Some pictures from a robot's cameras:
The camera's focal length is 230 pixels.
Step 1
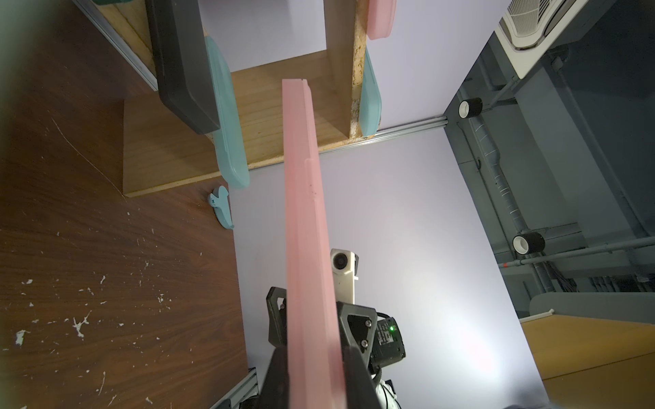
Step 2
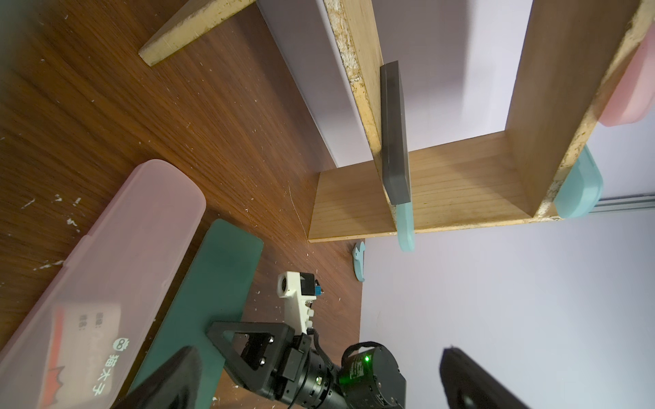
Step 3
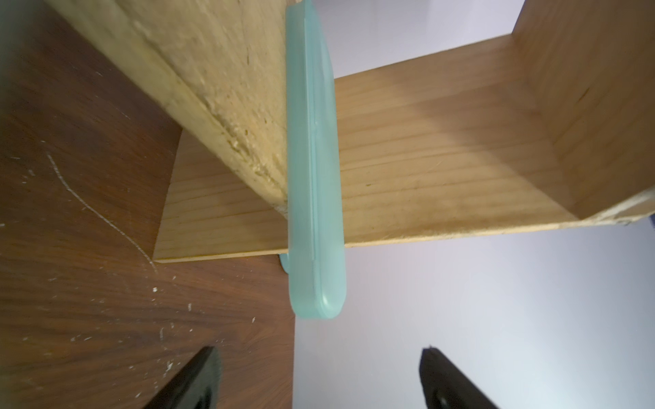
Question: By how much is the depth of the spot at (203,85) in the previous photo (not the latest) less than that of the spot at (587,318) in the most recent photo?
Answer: 21.8 centimetres

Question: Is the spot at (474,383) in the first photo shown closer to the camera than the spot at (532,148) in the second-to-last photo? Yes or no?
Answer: No

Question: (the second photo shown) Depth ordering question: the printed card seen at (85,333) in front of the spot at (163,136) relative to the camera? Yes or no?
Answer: Yes

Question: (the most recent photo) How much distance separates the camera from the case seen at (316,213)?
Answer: About 13.4 centimetres

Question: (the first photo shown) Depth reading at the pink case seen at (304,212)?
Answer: About 10.5 centimetres

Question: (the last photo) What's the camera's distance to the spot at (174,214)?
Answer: About 28.6 centimetres

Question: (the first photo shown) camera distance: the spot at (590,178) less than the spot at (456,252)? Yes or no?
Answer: No

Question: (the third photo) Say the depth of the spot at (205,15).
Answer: About 8.0 centimetres

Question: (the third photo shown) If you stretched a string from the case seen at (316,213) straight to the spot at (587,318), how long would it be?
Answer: About 75.7 centimetres

